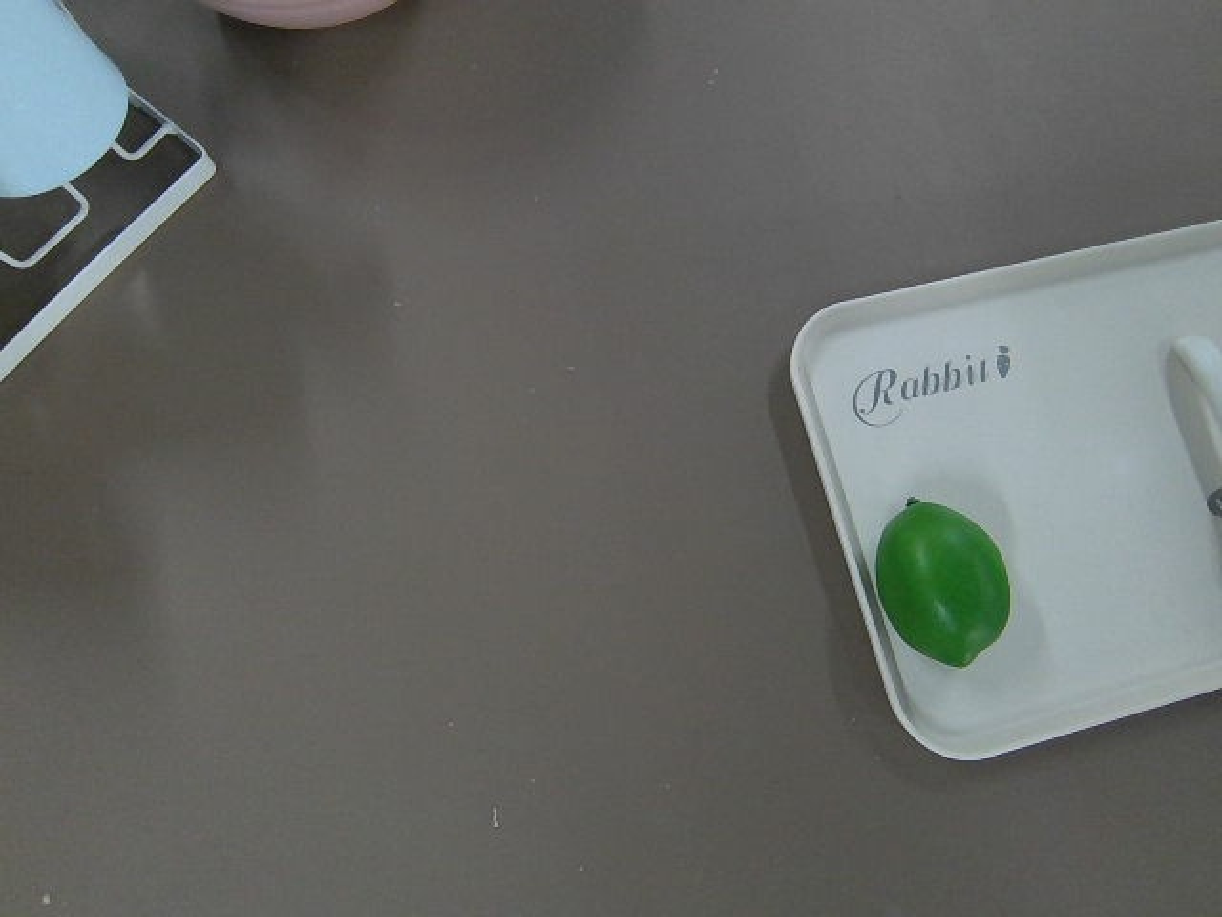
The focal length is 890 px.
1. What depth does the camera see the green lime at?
Seen from the camera, the green lime lies at a depth of 38.0 cm.
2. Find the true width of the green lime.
Measured across, the green lime comes to 6.4 cm.
